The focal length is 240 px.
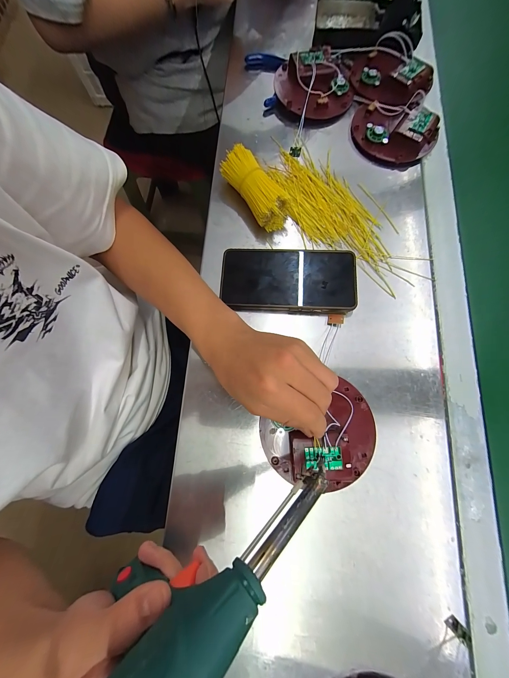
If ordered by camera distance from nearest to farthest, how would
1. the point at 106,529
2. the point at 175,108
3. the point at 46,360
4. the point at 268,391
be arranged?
the point at 268,391, the point at 46,360, the point at 106,529, the point at 175,108

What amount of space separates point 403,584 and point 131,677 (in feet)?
0.818

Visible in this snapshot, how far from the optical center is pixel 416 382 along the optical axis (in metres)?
0.274

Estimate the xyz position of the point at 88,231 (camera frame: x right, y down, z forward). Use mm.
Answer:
(-170, -110, 246)

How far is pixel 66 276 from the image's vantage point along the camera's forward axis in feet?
0.731

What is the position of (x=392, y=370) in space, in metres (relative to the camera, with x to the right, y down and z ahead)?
(0.159, 0.036, 0.277)

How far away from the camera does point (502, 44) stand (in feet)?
2.227

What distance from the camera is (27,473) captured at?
22.1cm

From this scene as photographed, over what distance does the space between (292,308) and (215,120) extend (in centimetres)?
57.6

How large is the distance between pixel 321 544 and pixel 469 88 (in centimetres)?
135.2

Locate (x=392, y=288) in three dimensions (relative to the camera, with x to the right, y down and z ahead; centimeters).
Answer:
(17.2, -6.3, 30.2)

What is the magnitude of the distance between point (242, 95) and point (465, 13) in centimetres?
65.6

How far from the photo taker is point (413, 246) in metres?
0.312

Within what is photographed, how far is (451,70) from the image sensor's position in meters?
0.749

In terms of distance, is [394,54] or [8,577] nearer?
[8,577]

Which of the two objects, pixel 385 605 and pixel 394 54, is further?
pixel 394 54

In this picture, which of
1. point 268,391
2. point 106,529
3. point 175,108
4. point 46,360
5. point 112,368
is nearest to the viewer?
point 268,391

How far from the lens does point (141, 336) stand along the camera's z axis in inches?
13.86

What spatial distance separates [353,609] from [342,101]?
0.626m

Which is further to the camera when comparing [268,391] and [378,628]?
[378,628]

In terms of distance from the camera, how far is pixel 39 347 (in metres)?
0.207

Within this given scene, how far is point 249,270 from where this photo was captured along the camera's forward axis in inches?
11.77

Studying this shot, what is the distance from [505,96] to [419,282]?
1081mm
